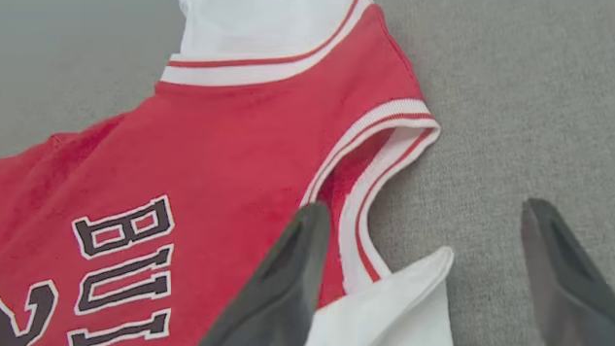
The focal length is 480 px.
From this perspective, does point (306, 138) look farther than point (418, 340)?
Yes

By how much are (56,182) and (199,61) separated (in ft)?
0.372

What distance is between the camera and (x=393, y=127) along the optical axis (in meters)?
0.206

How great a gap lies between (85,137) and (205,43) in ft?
0.299

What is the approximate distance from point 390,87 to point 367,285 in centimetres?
9.4

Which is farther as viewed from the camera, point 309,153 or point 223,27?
point 223,27

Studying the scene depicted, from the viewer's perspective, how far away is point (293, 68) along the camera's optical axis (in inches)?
10.32

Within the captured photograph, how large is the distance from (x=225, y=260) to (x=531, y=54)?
0.169 meters

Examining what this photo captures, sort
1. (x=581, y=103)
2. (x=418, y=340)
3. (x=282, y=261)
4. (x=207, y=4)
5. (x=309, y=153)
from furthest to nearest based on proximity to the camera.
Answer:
1. (x=207, y=4)
2. (x=309, y=153)
3. (x=581, y=103)
4. (x=418, y=340)
5. (x=282, y=261)

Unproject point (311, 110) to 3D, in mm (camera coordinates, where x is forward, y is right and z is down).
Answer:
(241, 2, -31)

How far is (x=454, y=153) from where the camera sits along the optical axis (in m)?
0.203

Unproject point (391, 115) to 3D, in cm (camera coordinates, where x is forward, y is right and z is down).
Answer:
(20.2, 3.5, -2.5)

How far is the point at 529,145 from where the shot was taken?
185 mm

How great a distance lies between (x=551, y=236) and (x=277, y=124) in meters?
0.180

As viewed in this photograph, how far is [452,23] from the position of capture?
0.253 m

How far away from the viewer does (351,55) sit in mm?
241

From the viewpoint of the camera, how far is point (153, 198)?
0.269 metres

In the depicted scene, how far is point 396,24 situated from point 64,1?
2.270ft

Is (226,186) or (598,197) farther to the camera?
(226,186)

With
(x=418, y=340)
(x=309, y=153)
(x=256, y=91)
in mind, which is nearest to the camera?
(x=418, y=340)

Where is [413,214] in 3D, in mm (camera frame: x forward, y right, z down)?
(198, 44, 17)

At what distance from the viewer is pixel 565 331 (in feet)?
0.232

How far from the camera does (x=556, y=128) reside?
183mm
